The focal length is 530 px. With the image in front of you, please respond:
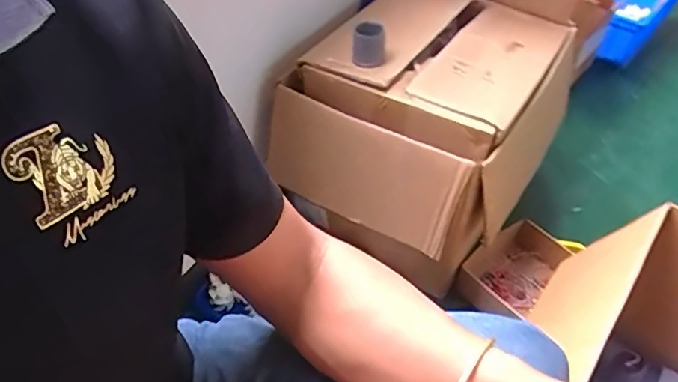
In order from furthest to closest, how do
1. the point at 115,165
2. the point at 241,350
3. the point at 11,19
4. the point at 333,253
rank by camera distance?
the point at 241,350 → the point at 333,253 → the point at 115,165 → the point at 11,19

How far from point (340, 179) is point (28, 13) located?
0.663 meters

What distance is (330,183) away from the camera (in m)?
0.841

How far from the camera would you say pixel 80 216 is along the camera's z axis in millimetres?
222

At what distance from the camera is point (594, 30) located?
1.362 m

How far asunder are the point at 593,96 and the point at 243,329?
1306mm

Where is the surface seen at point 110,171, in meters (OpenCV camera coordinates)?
(-0.100, -0.009, 0.235)

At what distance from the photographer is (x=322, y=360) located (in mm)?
388

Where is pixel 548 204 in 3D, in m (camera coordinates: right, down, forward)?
(0.487, 0.030, 1.239)

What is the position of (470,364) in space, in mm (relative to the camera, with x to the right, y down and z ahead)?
(89, 118, 364)

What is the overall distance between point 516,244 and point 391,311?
30.05 inches

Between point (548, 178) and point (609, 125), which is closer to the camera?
point (548, 178)

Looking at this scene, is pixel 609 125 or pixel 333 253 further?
pixel 609 125

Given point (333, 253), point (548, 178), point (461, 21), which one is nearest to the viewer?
point (333, 253)

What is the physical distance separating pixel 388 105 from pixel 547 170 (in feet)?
1.954

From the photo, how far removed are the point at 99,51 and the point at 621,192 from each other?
122.6 centimetres

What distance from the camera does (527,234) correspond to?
105.3cm

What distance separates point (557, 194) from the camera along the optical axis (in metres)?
1.218

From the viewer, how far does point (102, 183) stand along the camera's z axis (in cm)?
23.1

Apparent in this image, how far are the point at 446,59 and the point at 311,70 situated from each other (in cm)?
22.8

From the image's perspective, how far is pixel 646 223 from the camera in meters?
0.704

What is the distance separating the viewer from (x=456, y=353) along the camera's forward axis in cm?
36.9

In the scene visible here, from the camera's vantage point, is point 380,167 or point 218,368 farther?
point 380,167
